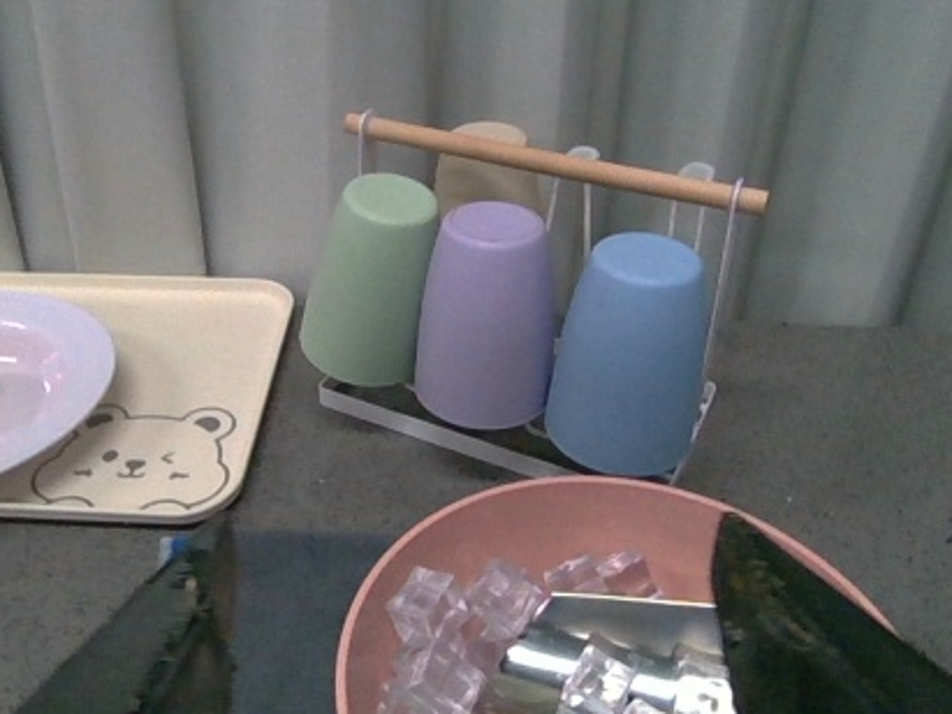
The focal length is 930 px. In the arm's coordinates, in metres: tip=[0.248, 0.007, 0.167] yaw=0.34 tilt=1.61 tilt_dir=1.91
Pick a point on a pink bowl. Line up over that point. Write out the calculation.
Pink bowl: at (536, 525)
Going straight down, the gripper lands: below the image
Error right in the image ≈ 0.051 m
Error up in the image ≈ 0.232 m
Image right, in the arm's axes = (cos(yaw), sin(yaw)) = (cos(0.34), sin(0.34)) = (0.943, 0.333)
Image up, in the arm's axes = (-sin(yaw), cos(yaw)) = (-0.333, 0.943)
Move = error right · image right + error up · image up = 0.051 · (0.943, 0.333) + 0.232 · (-0.333, 0.943) = (-0.029, 0.236) m
Goal = tip + move = (0.248, 0.007) + (-0.029, 0.236) = (0.219, 0.243) m
Distance to move = √((-0.029)² + 0.236²) = 0.238 m
Lined up already (within 0.02 m)? 0.238 ≥ 0.02, so no
